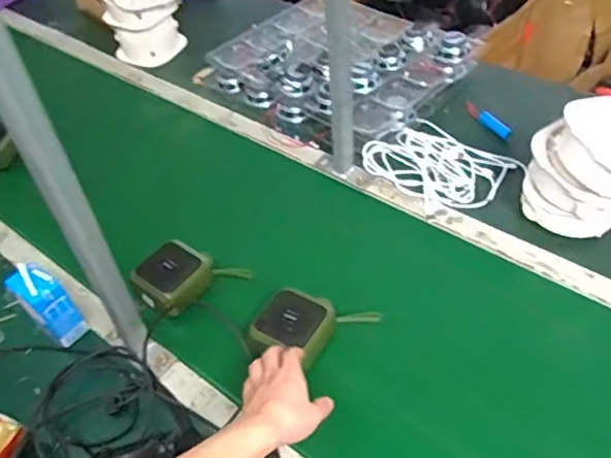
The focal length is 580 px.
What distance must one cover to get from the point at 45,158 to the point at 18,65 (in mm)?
94

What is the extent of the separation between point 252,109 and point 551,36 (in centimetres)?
104.0

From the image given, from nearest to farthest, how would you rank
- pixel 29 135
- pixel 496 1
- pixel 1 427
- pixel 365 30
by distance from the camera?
pixel 29 135 < pixel 1 427 < pixel 365 30 < pixel 496 1

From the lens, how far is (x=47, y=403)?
2.354 ft

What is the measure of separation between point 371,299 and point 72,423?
58.5 cm

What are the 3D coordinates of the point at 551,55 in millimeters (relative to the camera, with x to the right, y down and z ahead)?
(724, -512, 1696)

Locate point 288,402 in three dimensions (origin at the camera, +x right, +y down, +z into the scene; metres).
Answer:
(-0.015, 0.157, 0.521)

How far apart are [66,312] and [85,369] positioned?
3.23 inches

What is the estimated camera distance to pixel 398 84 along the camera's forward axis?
1070mm

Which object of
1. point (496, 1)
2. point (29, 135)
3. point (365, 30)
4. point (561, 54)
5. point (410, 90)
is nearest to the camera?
point (29, 135)

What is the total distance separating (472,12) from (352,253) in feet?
2.662

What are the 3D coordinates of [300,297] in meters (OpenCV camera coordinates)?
(-0.006, 0.089, 0.745)

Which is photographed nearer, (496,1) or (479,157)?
(479,157)

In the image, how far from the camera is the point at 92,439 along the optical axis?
0.694 m

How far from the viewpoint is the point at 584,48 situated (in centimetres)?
170.7

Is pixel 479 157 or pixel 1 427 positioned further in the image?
pixel 479 157

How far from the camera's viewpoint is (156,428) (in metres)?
0.682

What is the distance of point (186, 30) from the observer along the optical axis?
1339 mm

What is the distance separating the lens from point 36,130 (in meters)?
0.516

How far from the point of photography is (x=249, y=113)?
44.59 inches

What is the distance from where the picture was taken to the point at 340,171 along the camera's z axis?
0.968 metres

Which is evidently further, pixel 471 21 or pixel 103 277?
pixel 471 21

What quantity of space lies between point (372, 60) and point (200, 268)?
56.0 centimetres
